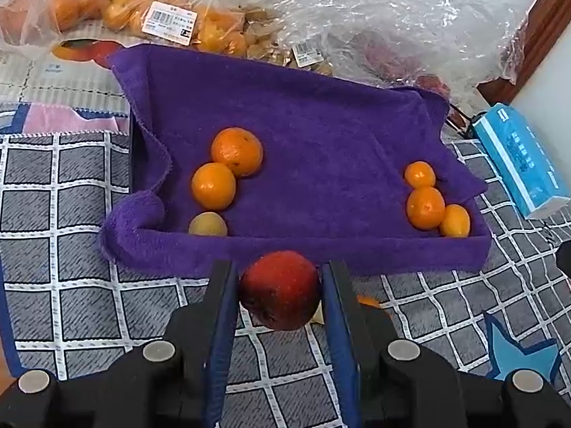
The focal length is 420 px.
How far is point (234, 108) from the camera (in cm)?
39.4
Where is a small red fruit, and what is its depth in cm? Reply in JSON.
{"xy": [280, 287], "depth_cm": 11.6}
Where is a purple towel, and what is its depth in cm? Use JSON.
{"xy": [328, 193], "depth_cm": 36.5}
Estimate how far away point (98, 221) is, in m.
0.26
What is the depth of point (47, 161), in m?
0.28
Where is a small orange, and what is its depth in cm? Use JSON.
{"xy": [426, 208], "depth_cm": 35.9}
